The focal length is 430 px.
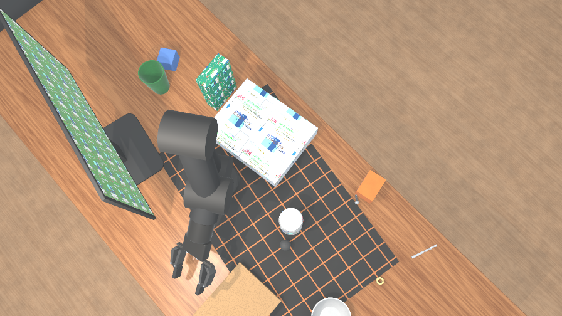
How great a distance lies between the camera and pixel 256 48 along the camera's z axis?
216.4cm

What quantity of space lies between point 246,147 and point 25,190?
131.9 cm

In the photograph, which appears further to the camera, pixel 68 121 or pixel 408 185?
pixel 408 185

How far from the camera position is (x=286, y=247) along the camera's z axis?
4.033 ft

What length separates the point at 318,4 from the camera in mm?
2219

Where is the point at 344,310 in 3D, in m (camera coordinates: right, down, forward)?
(0.176, 0.421, 1.193)

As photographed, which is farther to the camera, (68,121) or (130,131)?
(130,131)

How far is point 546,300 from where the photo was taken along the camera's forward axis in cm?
182.9

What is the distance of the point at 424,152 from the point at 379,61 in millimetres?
505

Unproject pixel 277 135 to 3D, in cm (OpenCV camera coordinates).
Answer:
(-1.0, -6.8, 128.8)

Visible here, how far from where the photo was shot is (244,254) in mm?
1254

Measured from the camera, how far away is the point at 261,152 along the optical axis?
127.5cm

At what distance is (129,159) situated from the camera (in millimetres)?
1326

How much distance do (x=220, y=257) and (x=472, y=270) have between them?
2.378ft

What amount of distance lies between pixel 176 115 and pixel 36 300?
1497 millimetres

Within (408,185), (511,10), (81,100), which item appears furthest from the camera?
(511,10)

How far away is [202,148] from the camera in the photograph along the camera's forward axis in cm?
85.8

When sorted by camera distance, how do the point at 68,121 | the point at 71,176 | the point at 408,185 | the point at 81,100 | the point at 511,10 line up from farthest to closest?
the point at 511,10 > the point at 408,185 > the point at 71,176 > the point at 81,100 > the point at 68,121

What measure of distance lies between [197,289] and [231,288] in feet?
0.432

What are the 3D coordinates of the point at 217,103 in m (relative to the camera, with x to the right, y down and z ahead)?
(-0.196, -0.169, 1.339)

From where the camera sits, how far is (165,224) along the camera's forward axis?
1285 millimetres

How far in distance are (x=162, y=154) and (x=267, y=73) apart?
1.385 feet

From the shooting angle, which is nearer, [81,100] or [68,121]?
[68,121]
